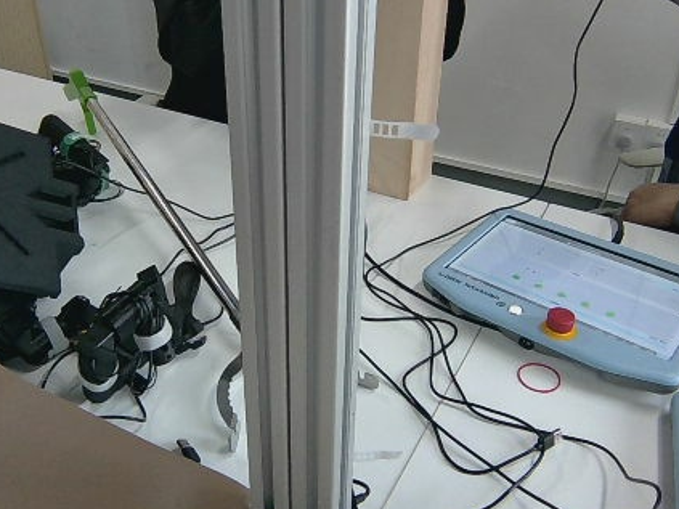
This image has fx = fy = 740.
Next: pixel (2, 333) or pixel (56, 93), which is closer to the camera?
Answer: pixel (2, 333)
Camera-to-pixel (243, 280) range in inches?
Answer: around 15.7 inches
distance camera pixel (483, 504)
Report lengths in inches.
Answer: around 26.8 inches
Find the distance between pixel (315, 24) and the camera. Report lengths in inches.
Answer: around 12.0 inches
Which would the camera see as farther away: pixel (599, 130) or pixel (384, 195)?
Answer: pixel (599, 130)
